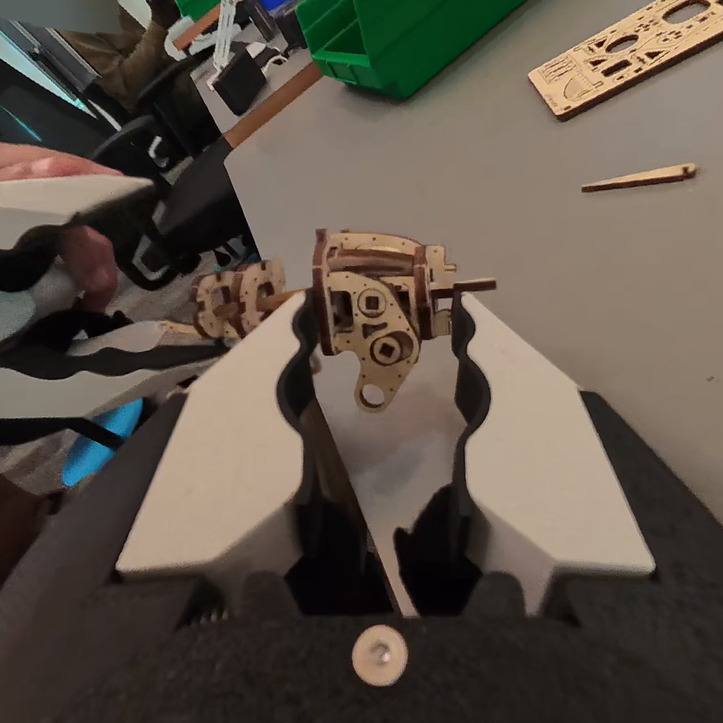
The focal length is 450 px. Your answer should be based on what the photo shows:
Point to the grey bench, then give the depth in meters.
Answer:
(668,328), 0.174 meters

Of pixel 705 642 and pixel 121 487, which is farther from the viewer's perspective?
pixel 121 487

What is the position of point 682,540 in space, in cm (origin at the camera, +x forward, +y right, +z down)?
(6.4, 4.6, 2.6)

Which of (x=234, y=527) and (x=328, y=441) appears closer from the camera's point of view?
(x=234, y=527)

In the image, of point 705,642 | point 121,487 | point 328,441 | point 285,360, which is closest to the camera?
point 705,642

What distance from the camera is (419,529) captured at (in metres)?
0.186

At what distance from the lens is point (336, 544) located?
8.09 inches

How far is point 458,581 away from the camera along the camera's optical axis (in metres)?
0.166

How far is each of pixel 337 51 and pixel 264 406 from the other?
2.065 feet

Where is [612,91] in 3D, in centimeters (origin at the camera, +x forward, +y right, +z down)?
(27.4, 16.1, -17.3)

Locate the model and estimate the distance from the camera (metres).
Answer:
(377, 307), 0.138 metres

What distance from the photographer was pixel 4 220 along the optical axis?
15.4cm

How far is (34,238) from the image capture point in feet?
0.520

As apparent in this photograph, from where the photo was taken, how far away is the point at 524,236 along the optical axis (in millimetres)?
249

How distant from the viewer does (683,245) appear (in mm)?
191

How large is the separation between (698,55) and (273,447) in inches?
13.58

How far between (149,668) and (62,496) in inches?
16.80

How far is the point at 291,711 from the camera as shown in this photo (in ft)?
0.156
